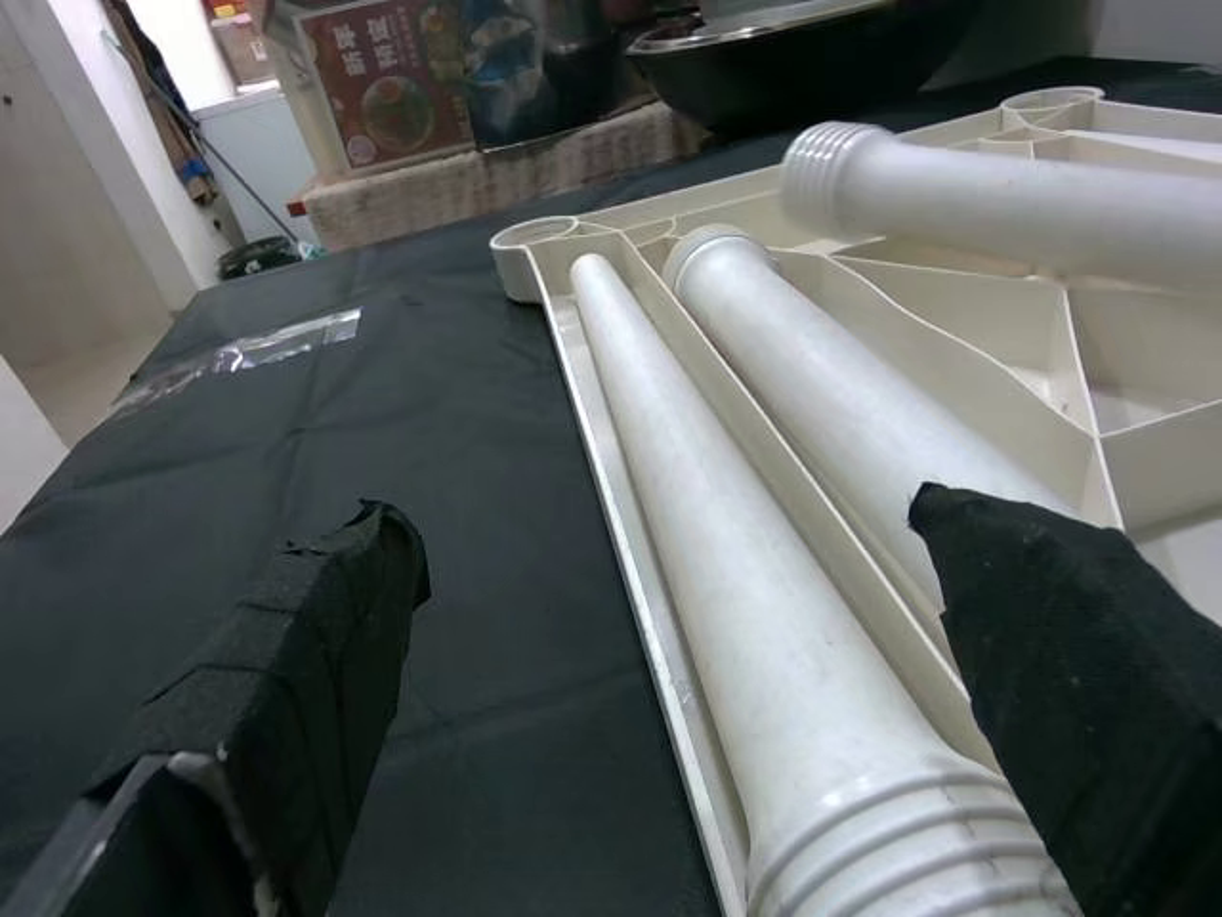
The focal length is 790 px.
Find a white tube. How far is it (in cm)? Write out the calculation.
Location: (1072, 218)
Edges: (997, 254), (1012, 156)
Apparent size = √((1012 - 997)² + (254 - 156)²) = 99 px
Physical size ≈ 3.5 cm
Depth = focal length × physical size / apparent size = 790 × 3.5 / 99 = 27.9 cm
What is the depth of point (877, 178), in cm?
32.5
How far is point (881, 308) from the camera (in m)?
0.290
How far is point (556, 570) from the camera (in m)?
0.239
